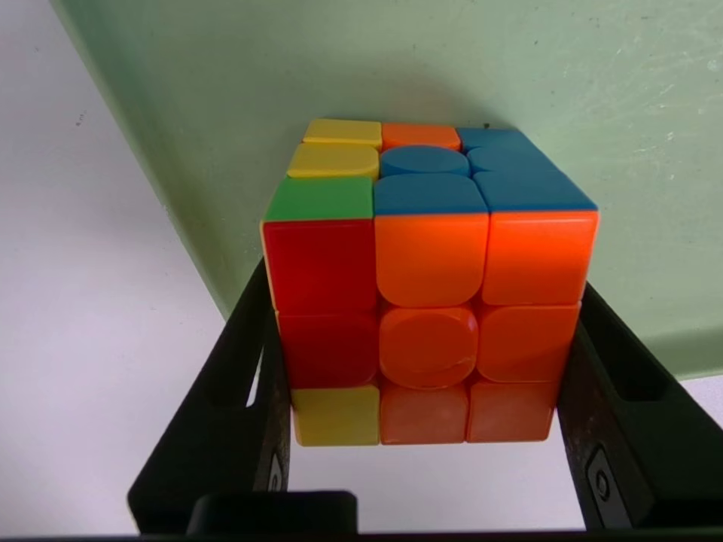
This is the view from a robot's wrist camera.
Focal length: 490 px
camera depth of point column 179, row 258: 160 mm
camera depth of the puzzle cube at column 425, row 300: 95 mm
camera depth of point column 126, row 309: 175 mm
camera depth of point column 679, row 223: 130 mm
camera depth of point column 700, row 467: 69 mm
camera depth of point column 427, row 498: 205 mm
